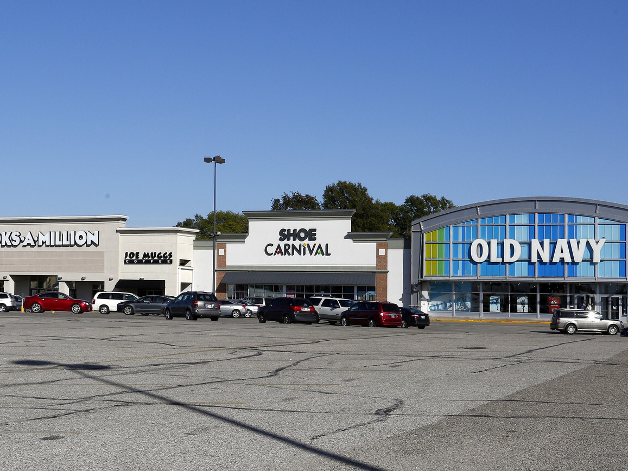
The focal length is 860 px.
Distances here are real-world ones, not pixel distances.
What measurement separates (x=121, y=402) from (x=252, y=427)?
3112 mm

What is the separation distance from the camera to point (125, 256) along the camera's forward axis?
69.6 metres

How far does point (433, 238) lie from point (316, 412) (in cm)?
5081

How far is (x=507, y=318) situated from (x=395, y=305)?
16801 mm

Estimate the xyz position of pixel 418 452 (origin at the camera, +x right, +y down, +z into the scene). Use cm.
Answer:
(120, 251, 998)

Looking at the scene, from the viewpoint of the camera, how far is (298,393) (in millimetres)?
15052

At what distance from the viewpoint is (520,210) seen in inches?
2379

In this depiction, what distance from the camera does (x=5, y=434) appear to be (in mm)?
10494

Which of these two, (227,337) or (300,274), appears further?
(300,274)

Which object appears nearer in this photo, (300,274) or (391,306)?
(391,306)

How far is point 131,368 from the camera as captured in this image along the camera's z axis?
18697 millimetres

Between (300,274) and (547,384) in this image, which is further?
(300,274)

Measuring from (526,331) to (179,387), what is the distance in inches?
1307

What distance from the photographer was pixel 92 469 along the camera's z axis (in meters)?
8.69

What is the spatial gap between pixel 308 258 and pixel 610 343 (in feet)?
114

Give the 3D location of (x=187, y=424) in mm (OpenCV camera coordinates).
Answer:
(-1697, 2537, 11474)

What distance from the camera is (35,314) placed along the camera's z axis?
50136 millimetres

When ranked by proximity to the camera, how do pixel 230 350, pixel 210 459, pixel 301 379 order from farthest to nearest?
pixel 230 350 > pixel 301 379 > pixel 210 459

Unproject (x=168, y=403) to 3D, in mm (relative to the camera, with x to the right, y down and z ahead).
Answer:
(-2277, 2638, 13379)

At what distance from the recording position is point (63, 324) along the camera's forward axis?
37.1 metres

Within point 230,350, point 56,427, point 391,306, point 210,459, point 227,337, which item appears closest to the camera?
point 210,459

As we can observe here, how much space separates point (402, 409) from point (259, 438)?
137 inches

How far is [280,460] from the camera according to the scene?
9349 mm
